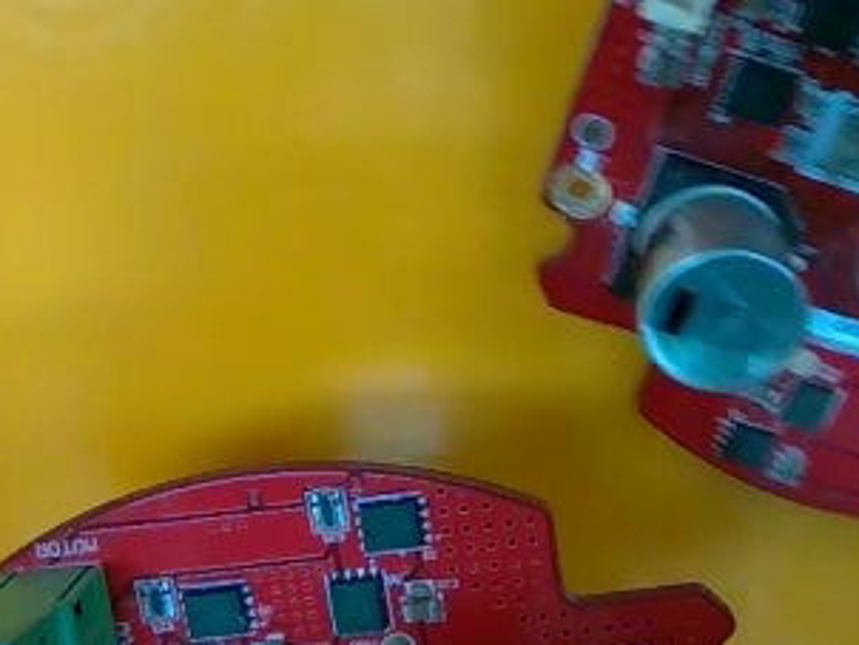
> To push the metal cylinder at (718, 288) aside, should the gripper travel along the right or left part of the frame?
right
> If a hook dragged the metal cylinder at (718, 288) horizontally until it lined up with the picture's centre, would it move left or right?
left
